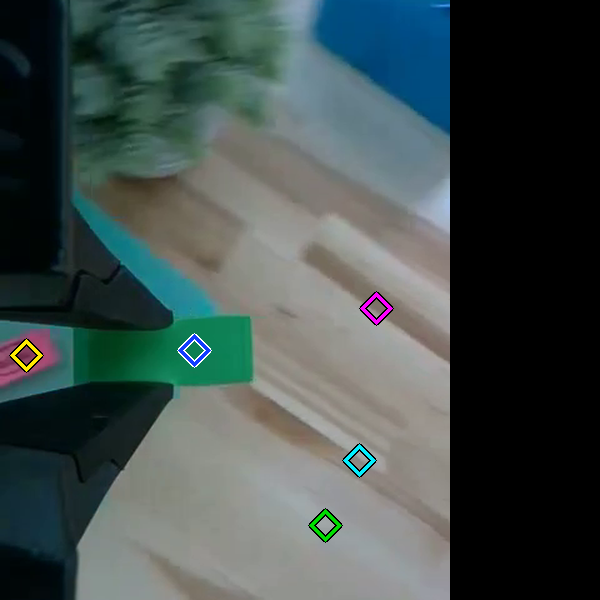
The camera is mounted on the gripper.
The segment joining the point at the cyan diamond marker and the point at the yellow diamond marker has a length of 20.6 cm.
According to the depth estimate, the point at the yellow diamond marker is 22.0 cm from the camera.
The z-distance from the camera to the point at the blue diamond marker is 10.4 cm.
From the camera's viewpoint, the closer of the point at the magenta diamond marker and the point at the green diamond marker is the point at the green diamond marker.
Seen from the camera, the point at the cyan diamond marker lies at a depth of 24.6 cm.
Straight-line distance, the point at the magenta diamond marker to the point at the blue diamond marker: 20.7 cm.
